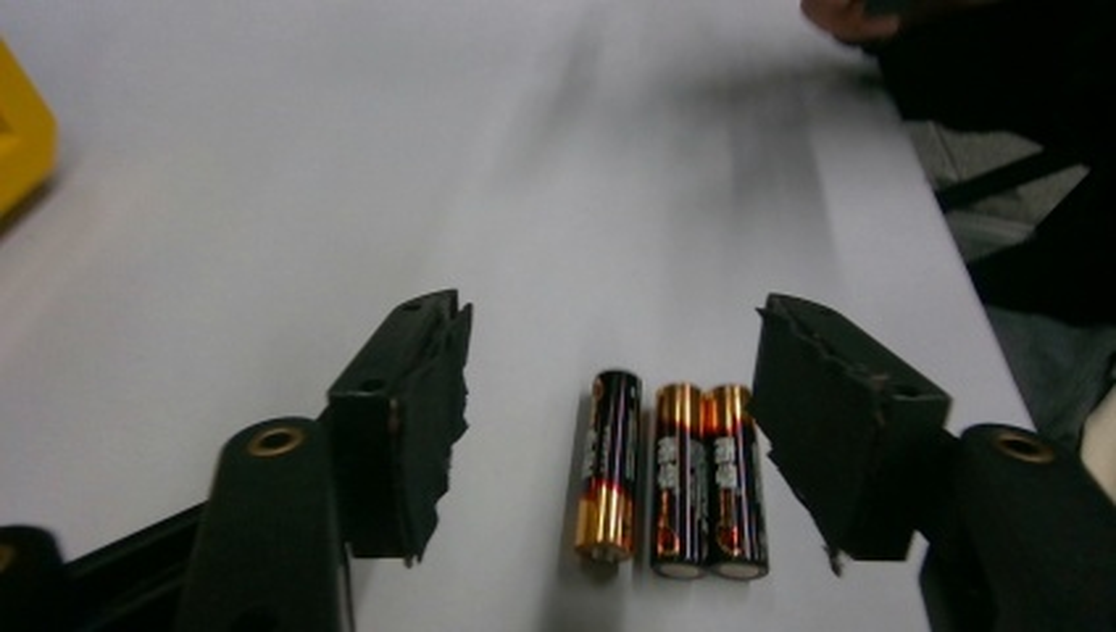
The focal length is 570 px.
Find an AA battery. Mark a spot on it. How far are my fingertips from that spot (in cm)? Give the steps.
Where the fingertips would meet: pixel (606, 354), depth ≈ 11.4 cm
AA battery: pixel (680, 451), depth ≈ 14.8 cm
Forward = object depth − fingertip depth = 14.8 − 11.4 = 3.4 cm
Right of the fingertips ≈ 2.2 cm
Down from the fingertips ≈ 2.8 cm
Distance = √(forward² + right² + down²) = √(3.4² + 2.2² + 2.8²) = 4.9 cm
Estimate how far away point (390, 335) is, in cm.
8.3
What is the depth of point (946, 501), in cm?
7.0
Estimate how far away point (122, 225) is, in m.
0.192
